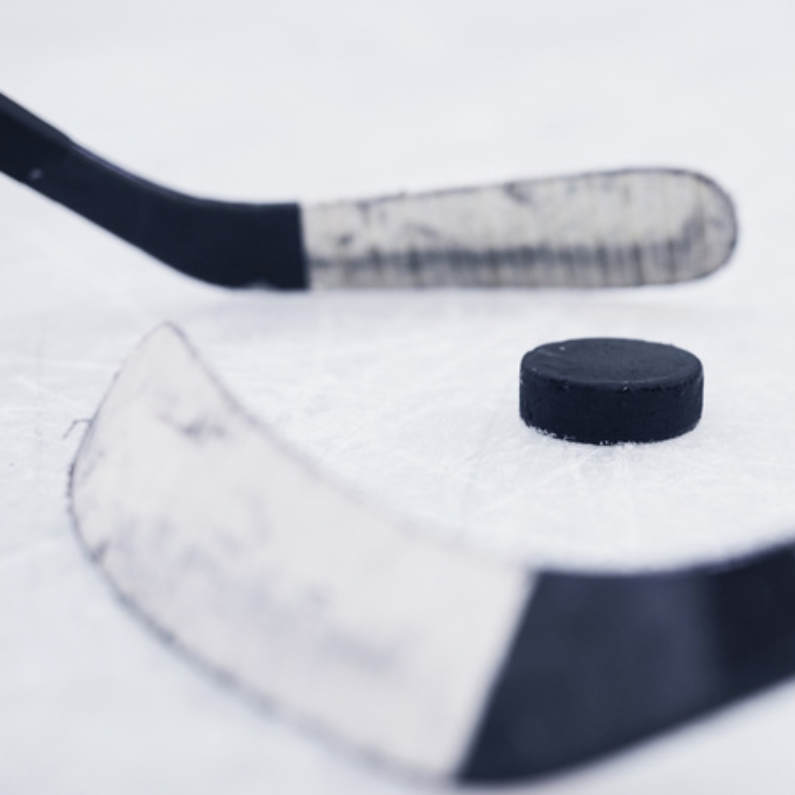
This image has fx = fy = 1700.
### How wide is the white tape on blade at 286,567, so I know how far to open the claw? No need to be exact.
6 cm

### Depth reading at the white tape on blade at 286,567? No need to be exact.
51 cm

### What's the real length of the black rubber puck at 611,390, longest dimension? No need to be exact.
8 cm

